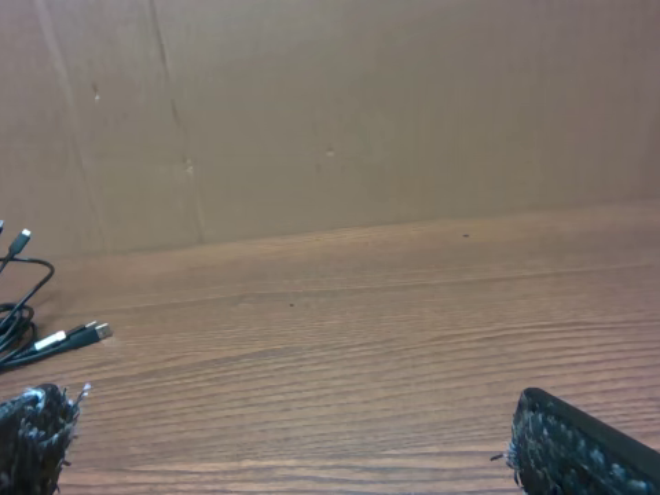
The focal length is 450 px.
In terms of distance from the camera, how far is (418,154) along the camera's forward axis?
0.590 meters

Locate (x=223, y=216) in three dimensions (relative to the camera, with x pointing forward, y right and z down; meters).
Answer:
(0.619, -0.150, -0.044)

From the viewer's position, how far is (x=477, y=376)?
1.163 ft

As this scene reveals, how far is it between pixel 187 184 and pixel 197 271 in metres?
0.126

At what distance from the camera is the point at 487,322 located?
414 millimetres

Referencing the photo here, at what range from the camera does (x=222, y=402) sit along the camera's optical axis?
35.1cm

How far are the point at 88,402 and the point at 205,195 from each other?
318 millimetres

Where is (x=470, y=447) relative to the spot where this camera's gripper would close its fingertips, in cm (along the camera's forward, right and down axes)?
(20.3, 9.8, 9.6)

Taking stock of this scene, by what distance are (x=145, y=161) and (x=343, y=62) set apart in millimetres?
290

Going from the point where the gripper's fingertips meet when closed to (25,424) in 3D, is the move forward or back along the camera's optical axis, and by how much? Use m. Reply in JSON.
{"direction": "back", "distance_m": 0.021}

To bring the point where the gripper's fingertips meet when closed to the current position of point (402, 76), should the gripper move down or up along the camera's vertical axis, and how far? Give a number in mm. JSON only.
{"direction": "up", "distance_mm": 243}

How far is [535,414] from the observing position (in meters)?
0.092

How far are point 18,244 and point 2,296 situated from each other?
0.124 meters

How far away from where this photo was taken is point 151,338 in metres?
0.436

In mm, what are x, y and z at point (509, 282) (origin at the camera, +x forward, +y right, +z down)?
(470, 183, 36)

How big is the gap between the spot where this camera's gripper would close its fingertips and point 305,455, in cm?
23.2

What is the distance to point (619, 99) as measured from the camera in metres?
0.566

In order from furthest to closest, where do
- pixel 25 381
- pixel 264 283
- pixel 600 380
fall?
pixel 264 283 → pixel 25 381 → pixel 600 380

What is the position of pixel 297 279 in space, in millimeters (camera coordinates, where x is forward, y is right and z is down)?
(516, -38, 37)

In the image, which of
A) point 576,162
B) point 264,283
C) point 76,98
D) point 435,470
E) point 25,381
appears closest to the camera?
point 435,470

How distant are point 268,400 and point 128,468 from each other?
10.9 centimetres

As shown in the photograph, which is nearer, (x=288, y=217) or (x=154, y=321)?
(x=154, y=321)

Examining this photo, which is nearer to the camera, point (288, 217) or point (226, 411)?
point (226, 411)

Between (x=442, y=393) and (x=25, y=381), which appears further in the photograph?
(x=25, y=381)

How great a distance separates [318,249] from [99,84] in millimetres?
349

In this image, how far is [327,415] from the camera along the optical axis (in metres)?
0.330

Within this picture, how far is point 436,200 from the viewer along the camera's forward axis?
61.5 centimetres
